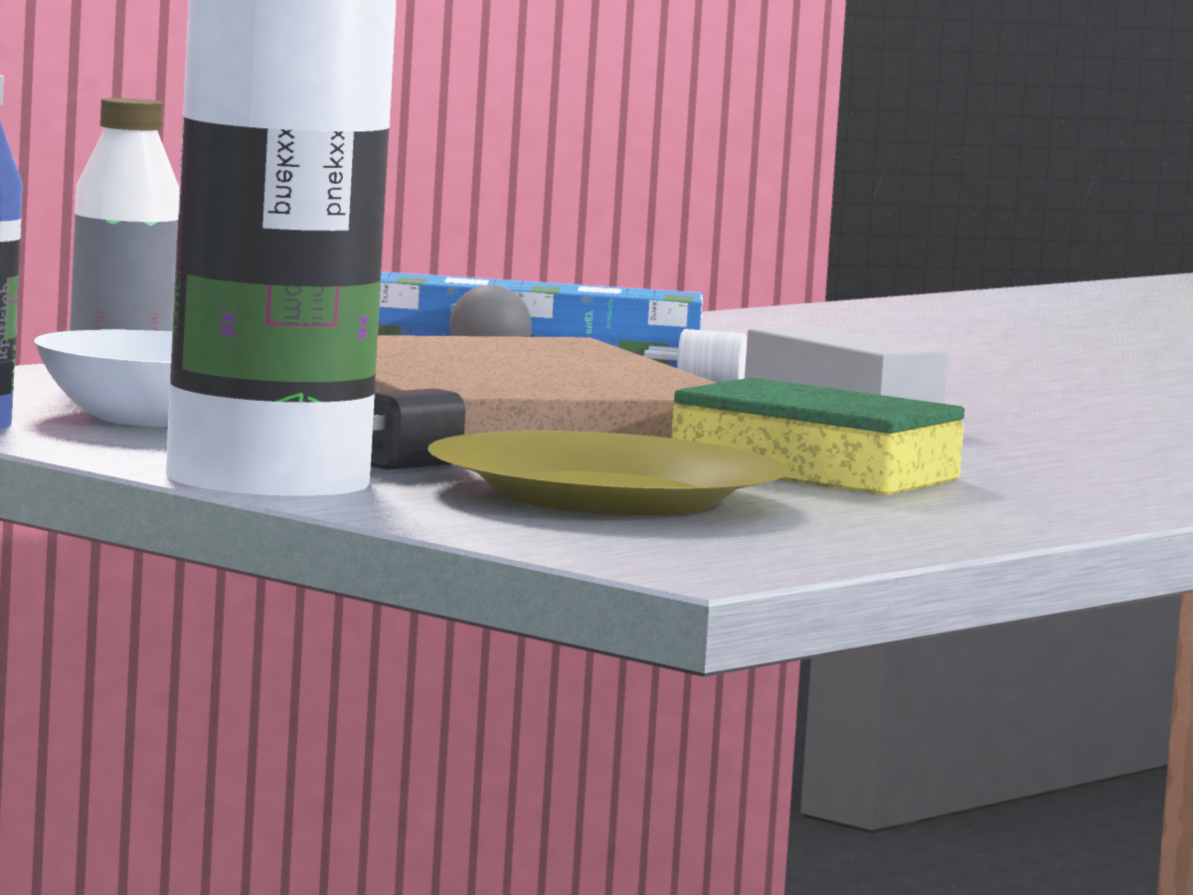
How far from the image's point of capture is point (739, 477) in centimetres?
204.3

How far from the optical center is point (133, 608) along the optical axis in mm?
2918

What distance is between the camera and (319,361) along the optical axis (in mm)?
1983

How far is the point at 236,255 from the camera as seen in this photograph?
1.973 metres

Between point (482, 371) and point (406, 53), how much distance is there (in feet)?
2.635

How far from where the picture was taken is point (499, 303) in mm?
2421

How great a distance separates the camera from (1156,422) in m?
2.388

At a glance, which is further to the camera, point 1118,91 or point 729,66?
point 1118,91

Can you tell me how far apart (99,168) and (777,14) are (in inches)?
44.82

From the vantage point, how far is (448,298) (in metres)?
2.462

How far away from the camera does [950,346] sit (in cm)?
265.2

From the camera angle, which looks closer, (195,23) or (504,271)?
(195,23)

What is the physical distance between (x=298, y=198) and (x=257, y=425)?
98 mm

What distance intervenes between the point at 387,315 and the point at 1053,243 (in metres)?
3.309

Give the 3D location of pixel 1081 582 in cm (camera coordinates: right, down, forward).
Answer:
(20.6, 5.7, 199.2)

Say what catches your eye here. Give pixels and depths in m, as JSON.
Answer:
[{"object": "bottle", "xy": [125, 225], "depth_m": 2.258}, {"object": "ball", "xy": [490, 313], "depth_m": 2.418}]

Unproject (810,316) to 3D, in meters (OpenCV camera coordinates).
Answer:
(0.126, -0.077, 2.754)

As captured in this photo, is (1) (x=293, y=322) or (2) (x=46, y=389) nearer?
(1) (x=293, y=322)
